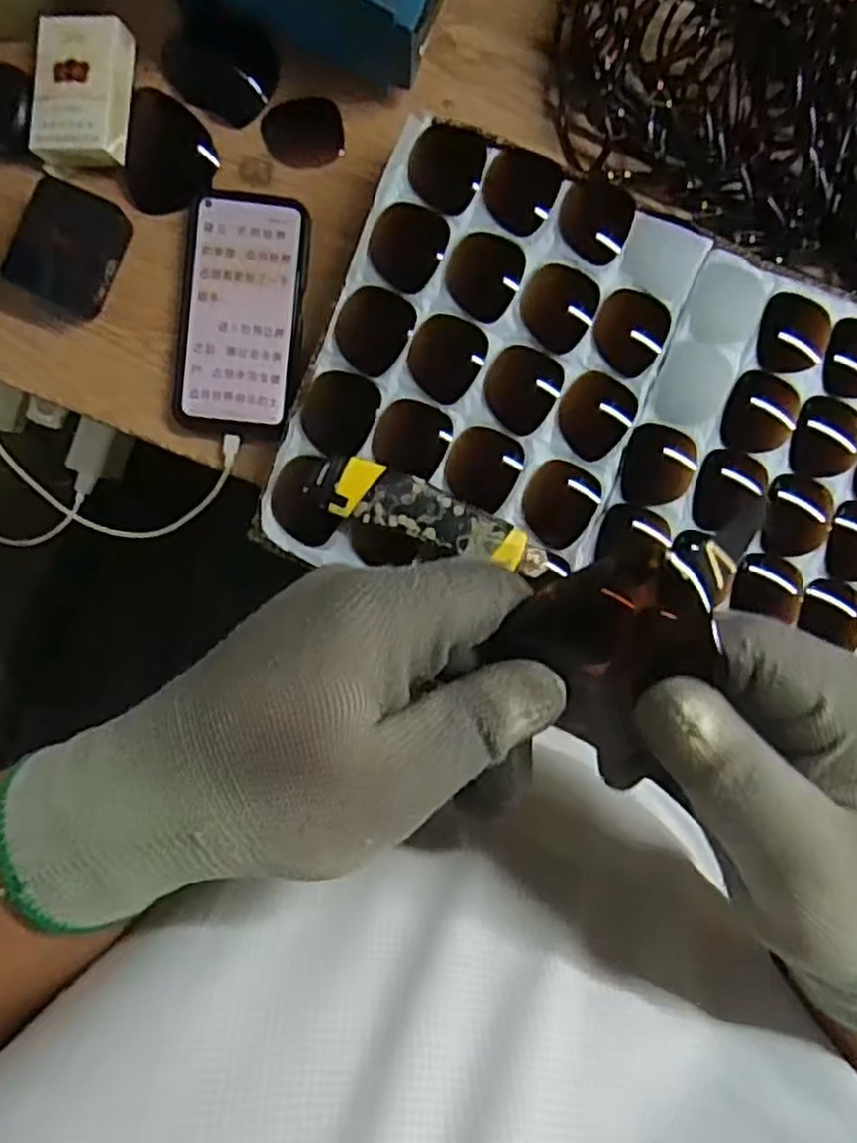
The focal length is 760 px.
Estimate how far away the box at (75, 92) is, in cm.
50.4
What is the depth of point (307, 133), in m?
0.532
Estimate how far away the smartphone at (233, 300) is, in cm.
52.7
